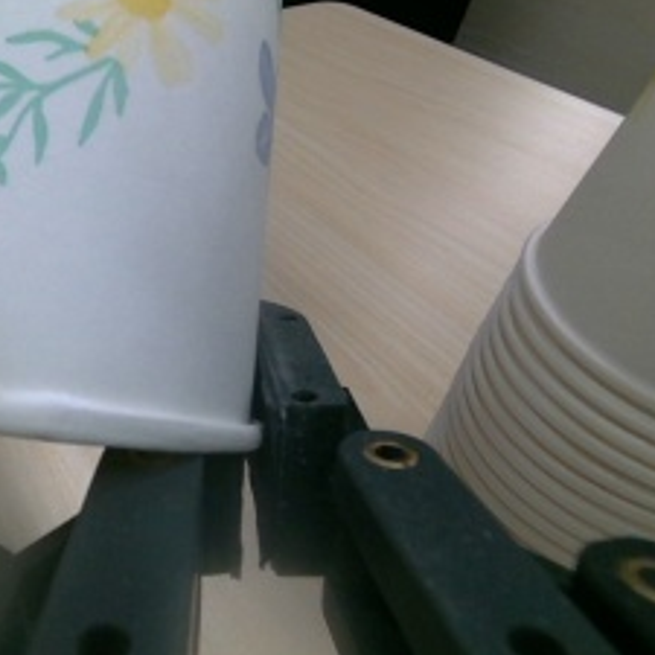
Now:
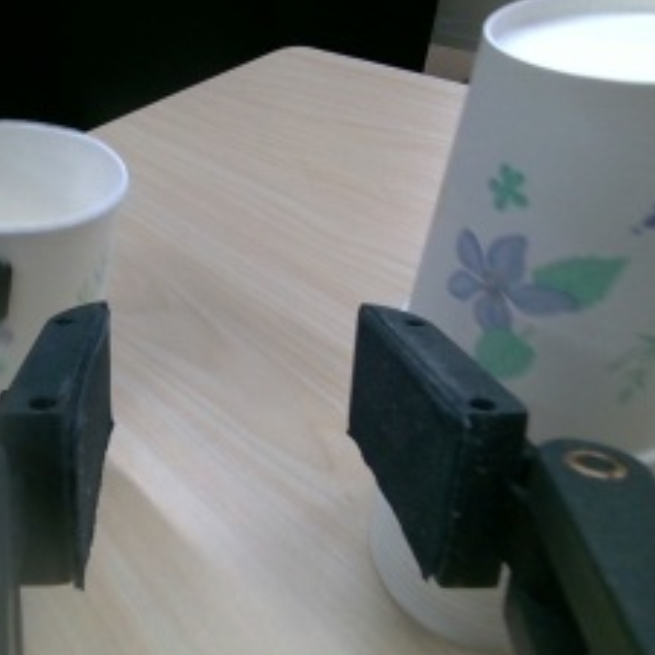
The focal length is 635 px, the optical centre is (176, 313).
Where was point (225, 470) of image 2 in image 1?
hidden
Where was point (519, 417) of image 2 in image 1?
on the gripper
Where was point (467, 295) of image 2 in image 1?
out of view
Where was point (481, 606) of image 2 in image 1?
hidden
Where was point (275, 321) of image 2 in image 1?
[300, 266]
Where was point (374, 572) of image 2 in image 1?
hidden
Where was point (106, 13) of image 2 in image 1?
out of view
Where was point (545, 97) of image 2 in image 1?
out of view
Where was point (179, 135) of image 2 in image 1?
hidden
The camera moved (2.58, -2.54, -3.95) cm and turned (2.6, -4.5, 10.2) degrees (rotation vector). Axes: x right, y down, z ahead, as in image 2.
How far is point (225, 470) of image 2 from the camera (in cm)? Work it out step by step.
In image 1: hidden, so can't triangulate
Estimated depth ≈ 26.6 cm
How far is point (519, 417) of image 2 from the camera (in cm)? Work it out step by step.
In image 1: it moves with the camera, so can't triangulate
Estimated depth ≈ 6.9 cm
